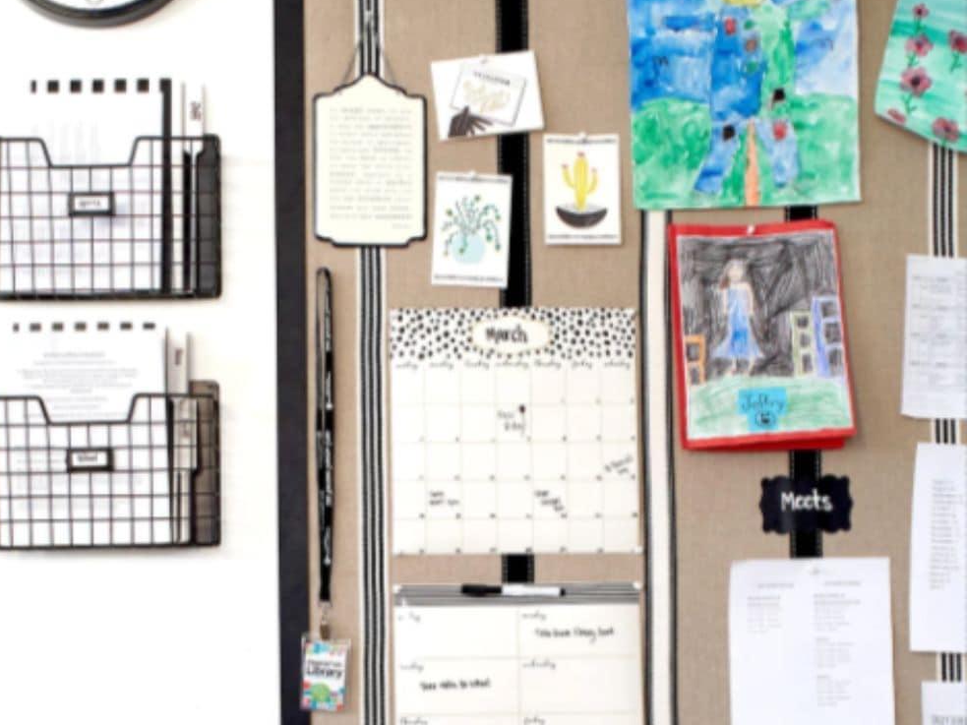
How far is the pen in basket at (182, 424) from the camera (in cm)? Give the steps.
Edge pixels: (182, 333), (189, 544)
True size ≈ 26.0 cm
Size in pixels = √((189 - 182)² + (544 - 333)²) = 211 px
Focal length ≈ 1470 px
Depth = focal length · true size / size in pixels = 1470 · 26.0 / 211 = 181.1 cm
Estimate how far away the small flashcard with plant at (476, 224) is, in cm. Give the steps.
Edge pixels: (471, 172), (471, 287)
True size ≈ 14.5 cm
Size in pixels = 287 - 172 = 115 px
Depth = focal length · true size / size in pixels = 1470 · 14.5 / 115 = 185.3 cm
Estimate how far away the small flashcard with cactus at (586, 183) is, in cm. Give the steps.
Edge pixels: (581, 134), (581, 246)
True size ≈ 14.1 cm
Size in pixels = 246 - 134 = 112 px
Depth = focal length · true size / size in pixels = 1470 · 14.1 / 112 = 185.1 cm
